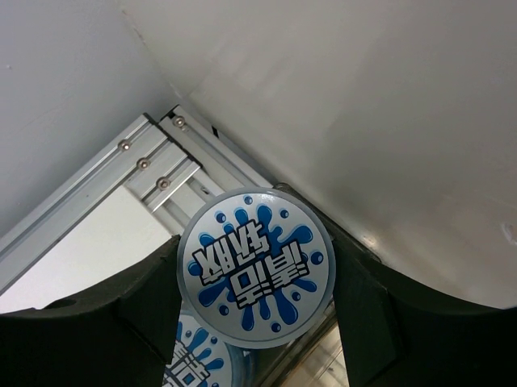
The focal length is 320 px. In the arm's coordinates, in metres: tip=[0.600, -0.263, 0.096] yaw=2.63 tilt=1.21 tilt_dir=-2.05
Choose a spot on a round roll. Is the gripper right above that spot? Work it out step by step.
Round roll: at (254, 267)
Spot straight below the gripper: (258, 243)
Gap right in the picture ≈ 0.002 m
Gap up in the picture ≈ -0.015 m
Picture right, in the arm's axes = (cos(yaw), sin(yaw)) = (cos(2.63), sin(2.63)) = (-0.872, 0.490)
Picture up, in the arm's axes = (-sin(yaw), cos(yaw)) = (-0.490, -0.872)
Move = gap right · picture right + gap up · picture up = 0.002 · (-0.872, 0.490) + (-0.015) · (-0.490, -0.872) = (0.006, 0.014) m
New position = tip + move = (0.600, -0.263) + (0.006, 0.014) = (0.606, -0.249) m
Distance to move = √(0.006² + 0.014²) = 0.015 m
Lined up (within 0.02 m)? 0.015 < 0.02, so yes
